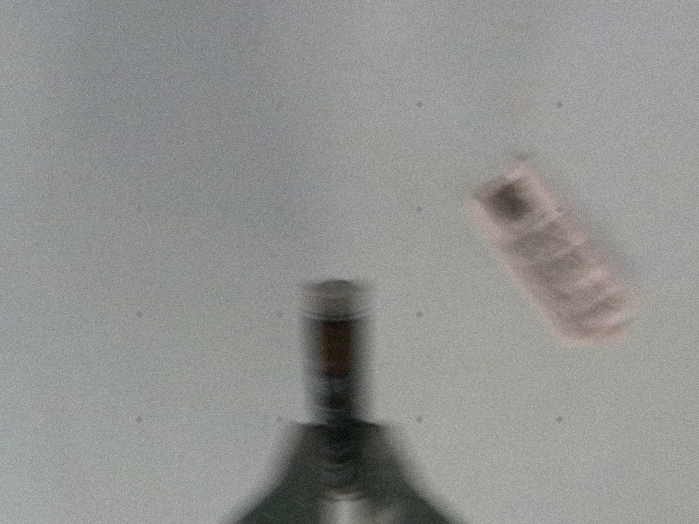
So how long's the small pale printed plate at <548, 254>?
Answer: 60 mm
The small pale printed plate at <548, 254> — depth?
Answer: 229 mm
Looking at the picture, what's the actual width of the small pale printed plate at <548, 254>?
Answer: 24 mm
